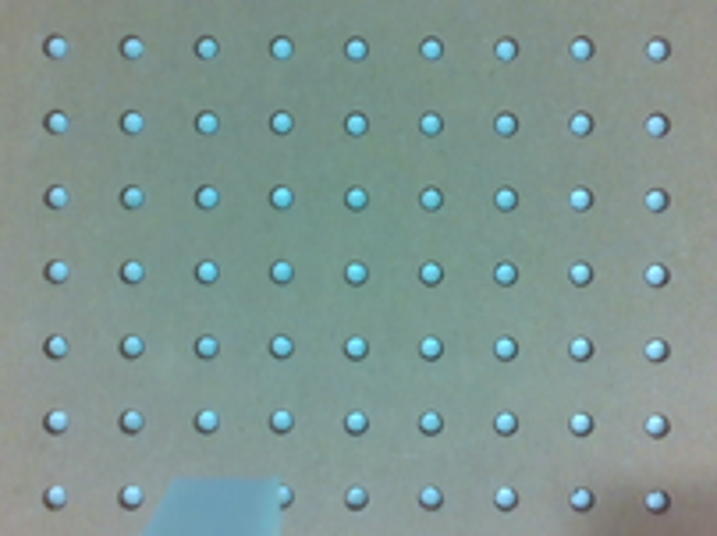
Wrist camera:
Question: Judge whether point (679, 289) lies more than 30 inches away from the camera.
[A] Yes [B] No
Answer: B

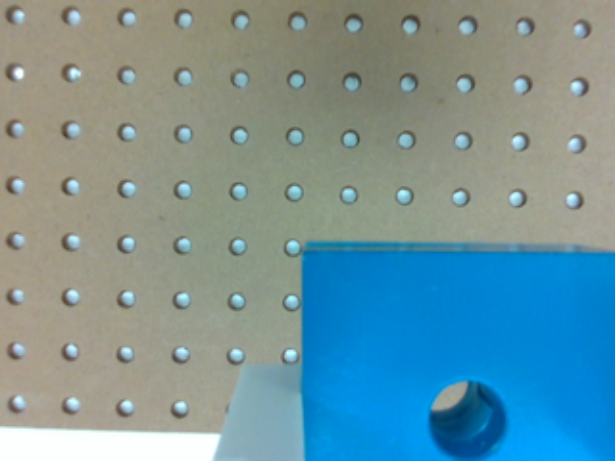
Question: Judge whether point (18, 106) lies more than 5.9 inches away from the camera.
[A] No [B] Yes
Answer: B

